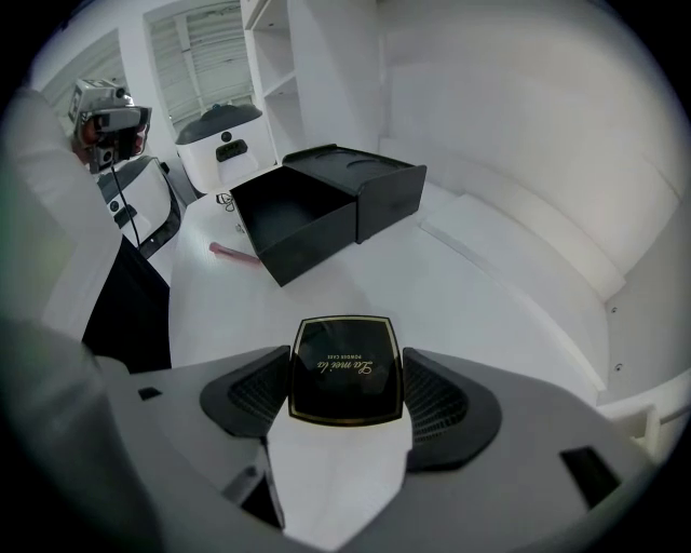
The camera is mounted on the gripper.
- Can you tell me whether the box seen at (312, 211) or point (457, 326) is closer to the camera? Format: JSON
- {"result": "point (457, 326)"}
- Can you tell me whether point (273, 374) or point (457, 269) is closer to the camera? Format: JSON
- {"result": "point (273, 374)"}
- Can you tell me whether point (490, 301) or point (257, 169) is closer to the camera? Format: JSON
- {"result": "point (490, 301)"}
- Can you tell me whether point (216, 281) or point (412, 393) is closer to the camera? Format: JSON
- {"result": "point (412, 393)"}
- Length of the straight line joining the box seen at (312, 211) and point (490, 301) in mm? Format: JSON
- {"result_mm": 287}
